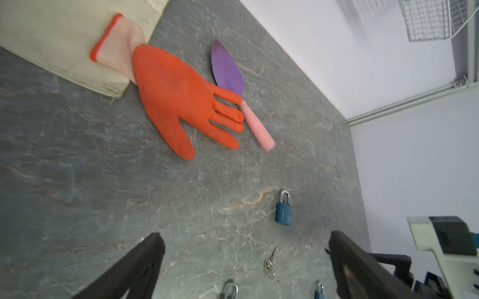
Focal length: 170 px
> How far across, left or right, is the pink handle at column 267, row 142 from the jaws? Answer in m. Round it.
0.05 meters to the right
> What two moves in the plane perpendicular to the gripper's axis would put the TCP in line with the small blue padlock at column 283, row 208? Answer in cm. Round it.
8 centimeters to the right / 16 centimeters down
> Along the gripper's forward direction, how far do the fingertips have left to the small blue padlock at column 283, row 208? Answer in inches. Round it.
approximately 7 inches
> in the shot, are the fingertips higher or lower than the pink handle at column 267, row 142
lower
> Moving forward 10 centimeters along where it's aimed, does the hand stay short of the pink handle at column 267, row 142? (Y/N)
Y
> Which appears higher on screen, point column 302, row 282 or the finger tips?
the finger tips
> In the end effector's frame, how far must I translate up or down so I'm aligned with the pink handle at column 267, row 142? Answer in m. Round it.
0.04 meters down
